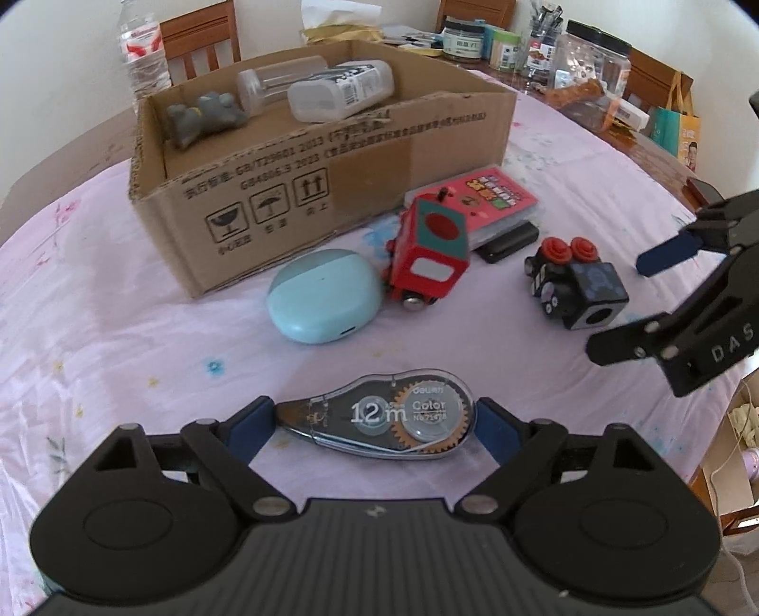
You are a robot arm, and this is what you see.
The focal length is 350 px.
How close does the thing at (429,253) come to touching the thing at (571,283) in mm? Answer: 49 mm
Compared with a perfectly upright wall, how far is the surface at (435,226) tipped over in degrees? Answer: 75°
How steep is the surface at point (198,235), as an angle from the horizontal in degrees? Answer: 89°
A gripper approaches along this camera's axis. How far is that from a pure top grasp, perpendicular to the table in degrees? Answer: 35°
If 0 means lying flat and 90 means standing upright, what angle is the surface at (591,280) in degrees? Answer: 1°
